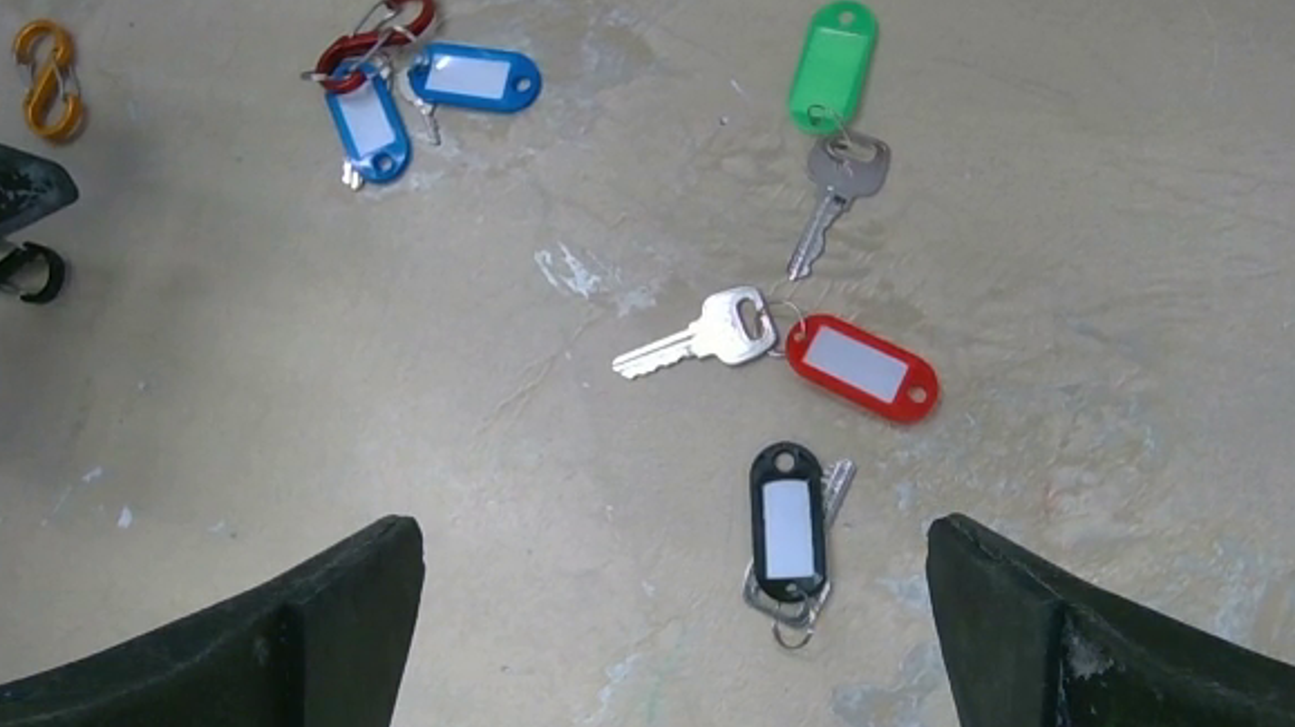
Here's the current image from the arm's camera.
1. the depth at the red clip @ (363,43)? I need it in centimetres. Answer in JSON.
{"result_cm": 31.6}
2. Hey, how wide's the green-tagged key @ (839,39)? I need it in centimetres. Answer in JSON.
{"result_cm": 2.2}
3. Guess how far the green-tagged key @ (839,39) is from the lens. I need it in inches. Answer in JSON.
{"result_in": 11.4}
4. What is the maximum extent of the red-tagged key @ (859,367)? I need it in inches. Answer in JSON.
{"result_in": 1.9}
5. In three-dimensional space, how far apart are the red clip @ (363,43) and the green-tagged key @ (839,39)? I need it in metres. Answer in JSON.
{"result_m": 0.170}
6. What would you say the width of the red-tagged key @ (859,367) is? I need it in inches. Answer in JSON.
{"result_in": 0.8}
